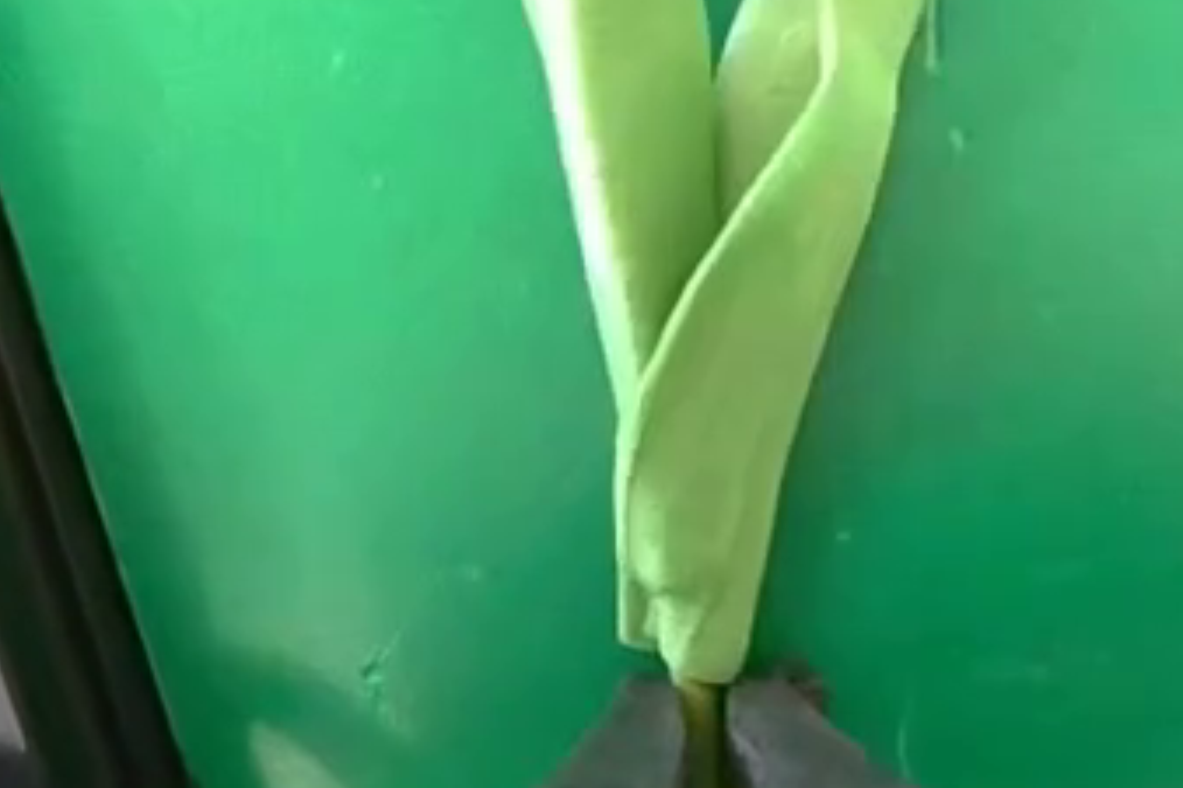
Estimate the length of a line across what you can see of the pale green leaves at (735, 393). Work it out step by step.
Physical size ≈ 5.8 cm
Edges: (735, 22), (735, 677)
Size in pixels = 677 − 22 = 655 px
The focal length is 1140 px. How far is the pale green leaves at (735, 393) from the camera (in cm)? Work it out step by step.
Depth = focal length × physical size / size in pixels = 1140 × 5.8 / 655 = 10.1 cm
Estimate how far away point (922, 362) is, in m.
0.099
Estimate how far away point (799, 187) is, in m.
0.095
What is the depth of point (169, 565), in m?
0.117
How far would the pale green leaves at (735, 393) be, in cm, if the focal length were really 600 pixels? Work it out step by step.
Depth = focal length × physical size / size in pixels = 600 × 5.8 / 655 = 5.3 cm
